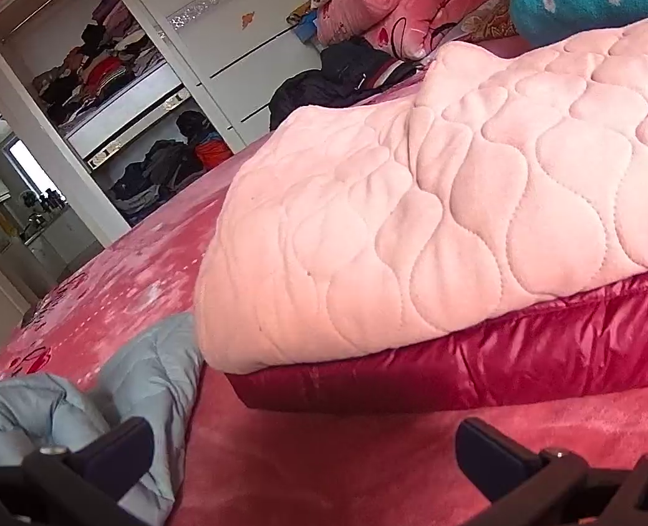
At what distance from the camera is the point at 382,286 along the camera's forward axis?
0.196 metres

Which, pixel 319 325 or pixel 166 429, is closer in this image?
pixel 319 325

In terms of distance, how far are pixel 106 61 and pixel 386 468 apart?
2510mm

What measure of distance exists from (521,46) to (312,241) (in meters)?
0.711

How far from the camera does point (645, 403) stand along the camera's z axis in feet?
0.522

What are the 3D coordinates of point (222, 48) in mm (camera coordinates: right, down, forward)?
(-503, -1107, 2156)

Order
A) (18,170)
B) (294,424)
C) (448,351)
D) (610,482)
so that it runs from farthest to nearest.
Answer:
(18,170) > (294,424) > (448,351) > (610,482)

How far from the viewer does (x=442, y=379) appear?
0.208 m

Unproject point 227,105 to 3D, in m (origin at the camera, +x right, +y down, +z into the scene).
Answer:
(-0.487, -0.820, 2.269)

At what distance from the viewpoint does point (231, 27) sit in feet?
6.983

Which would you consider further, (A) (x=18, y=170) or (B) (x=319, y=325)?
(A) (x=18, y=170)

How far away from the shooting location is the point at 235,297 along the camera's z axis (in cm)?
24.0

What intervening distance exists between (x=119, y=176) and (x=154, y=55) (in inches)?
27.53

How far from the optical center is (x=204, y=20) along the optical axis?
2.079 meters

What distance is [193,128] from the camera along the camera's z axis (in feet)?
7.917

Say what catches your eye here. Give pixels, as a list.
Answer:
- folded pale pink quilted garment (527, 200)
- folded dark red puffer jacket (559, 350)

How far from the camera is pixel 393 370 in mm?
219

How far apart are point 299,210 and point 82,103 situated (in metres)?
2.388
